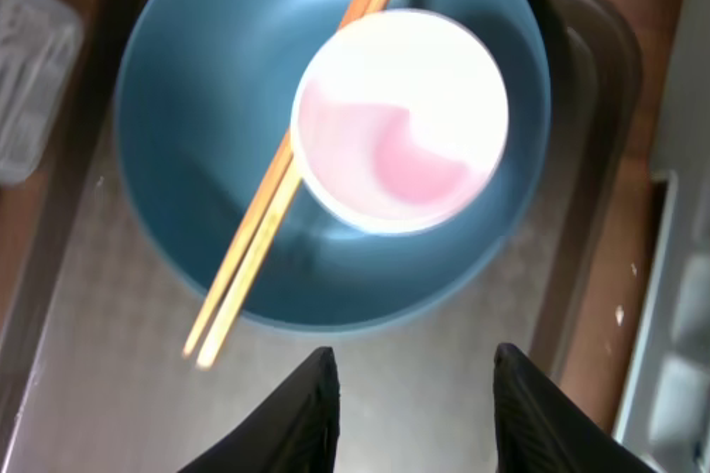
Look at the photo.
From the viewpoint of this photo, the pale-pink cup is 0.160 m away.
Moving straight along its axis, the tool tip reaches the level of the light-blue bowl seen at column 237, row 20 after 0.194 m.
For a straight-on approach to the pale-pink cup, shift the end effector 0.002 m left and 0.037 m up.
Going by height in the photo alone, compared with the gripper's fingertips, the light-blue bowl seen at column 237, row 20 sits higher.
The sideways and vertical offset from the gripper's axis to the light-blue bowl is 0.091 m left and 0.065 m up.
